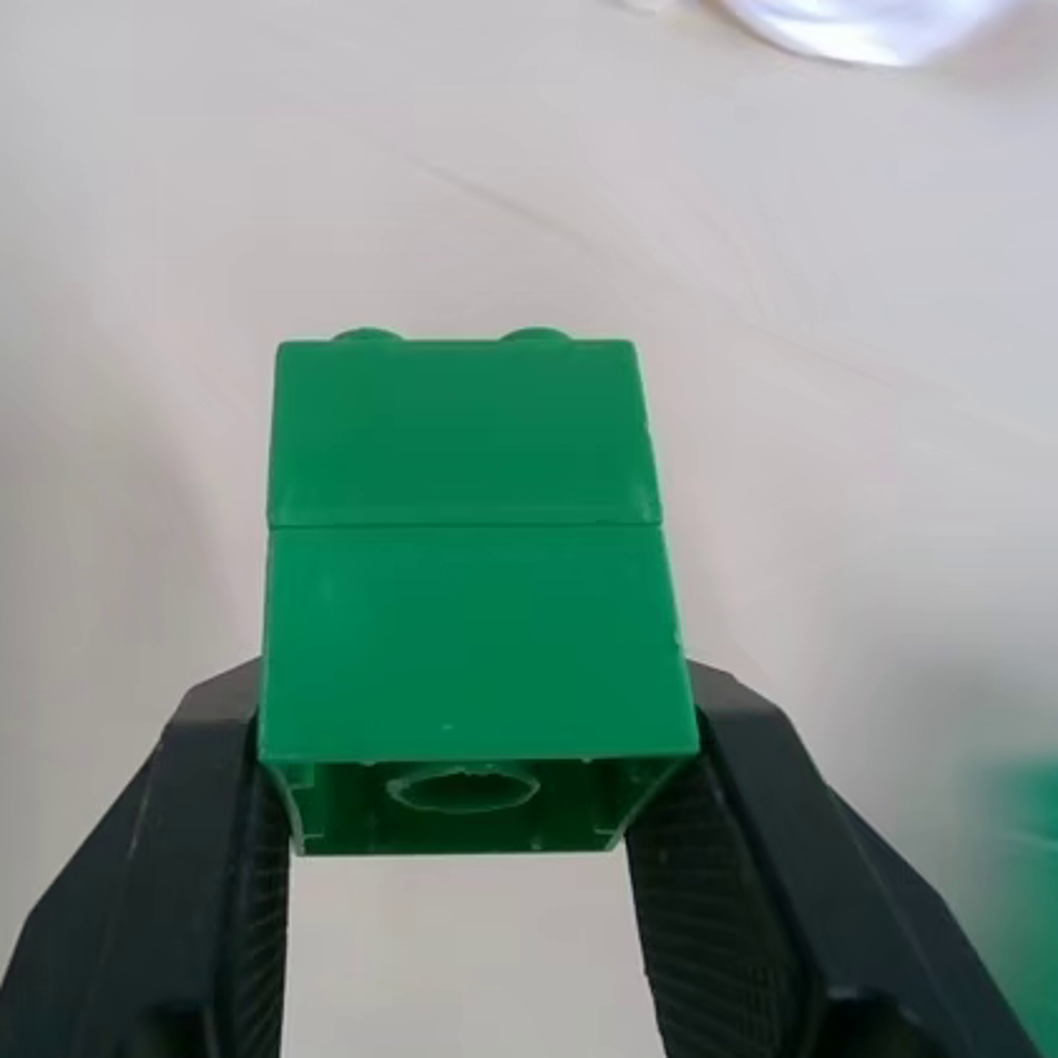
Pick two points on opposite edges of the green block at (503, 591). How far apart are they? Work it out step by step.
True size: about 3.1 cm
Edges: (267, 595), (674, 589)
Size in pixels = sqrt((674 - 267)^2 + (595 - 589)^2) = 407 px
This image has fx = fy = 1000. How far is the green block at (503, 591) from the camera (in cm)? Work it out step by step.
Depth = focal length * true size / size in pixels = 1000 * 3.1 / 407 = 7.6 cm
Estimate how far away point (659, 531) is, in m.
0.080
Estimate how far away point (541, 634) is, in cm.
7.5
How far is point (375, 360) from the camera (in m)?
0.088
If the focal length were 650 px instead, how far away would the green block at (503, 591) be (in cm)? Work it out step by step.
Depth = focal length * true size / size in pixels = 650 * 3.1 / 407 = 5.0 cm
